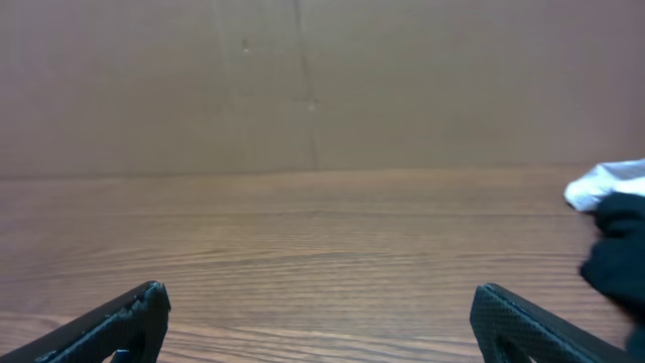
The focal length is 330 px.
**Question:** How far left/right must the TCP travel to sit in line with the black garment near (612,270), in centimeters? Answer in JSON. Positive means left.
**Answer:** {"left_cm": -27.7}

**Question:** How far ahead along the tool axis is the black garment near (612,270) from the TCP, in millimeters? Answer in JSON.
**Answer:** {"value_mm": 175}

